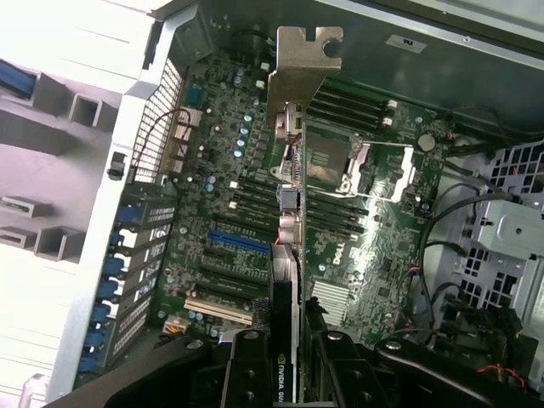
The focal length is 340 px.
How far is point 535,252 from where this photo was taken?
0.310m

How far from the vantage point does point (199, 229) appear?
15.08 inches

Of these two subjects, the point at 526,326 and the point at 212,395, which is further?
the point at 526,326

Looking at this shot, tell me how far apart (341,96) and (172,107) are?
0.186 m

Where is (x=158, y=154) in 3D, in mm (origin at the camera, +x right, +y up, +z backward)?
(-111, 53, -329)

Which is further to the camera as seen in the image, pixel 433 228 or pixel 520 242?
pixel 433 228

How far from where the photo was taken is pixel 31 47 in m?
0.393

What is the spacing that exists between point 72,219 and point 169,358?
36.6cm

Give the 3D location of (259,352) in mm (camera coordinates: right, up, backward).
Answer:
(-3, -41, -95)

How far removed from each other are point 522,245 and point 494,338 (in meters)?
0.092

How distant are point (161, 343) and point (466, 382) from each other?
1.057ft

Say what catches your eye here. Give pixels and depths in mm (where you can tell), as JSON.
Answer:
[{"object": "motherboard", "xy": [229, 170], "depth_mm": 381}, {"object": "gpu", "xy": [287, 212]}]

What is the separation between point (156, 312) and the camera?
1.258ft

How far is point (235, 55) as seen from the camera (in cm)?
37.6

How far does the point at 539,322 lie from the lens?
1.008 feet

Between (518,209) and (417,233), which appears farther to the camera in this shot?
(417,233)

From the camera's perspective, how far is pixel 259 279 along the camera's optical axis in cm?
38.6

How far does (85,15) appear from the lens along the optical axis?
39.4 cm
